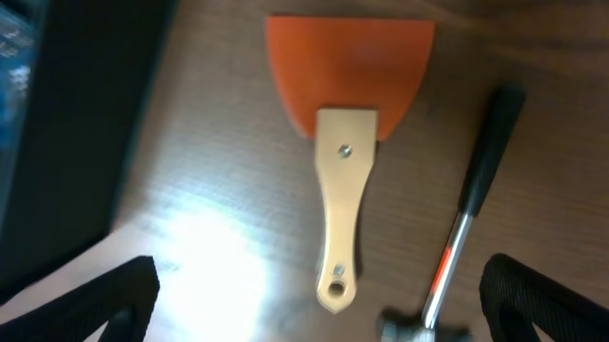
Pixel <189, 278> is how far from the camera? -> 21.6 cm
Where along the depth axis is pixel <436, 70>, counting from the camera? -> 18.7 cm
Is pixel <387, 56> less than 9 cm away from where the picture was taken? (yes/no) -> no
